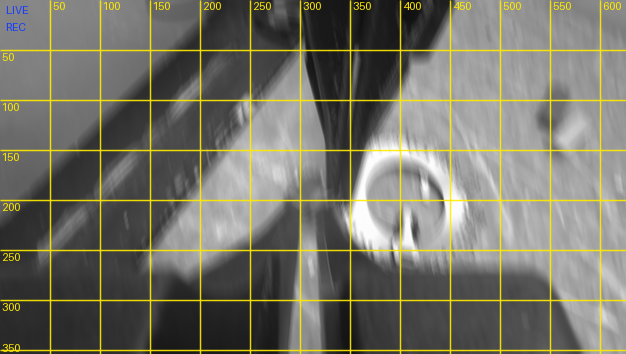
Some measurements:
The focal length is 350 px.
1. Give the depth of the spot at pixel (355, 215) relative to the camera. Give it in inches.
Approximately 13.7 in.
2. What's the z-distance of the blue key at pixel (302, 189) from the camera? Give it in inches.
Roughly 14.0 in.
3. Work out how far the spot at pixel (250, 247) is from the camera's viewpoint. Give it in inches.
I'd say 3.8 in.
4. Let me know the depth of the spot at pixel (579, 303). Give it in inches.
The depth is 13.6 in.
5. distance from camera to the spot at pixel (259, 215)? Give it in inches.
Depth: 13.4 in.
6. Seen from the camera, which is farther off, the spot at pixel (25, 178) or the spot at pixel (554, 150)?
My answer is the spot at pixel (554, 150).
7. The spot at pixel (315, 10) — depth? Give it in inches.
Its depth is about 4.5 in.
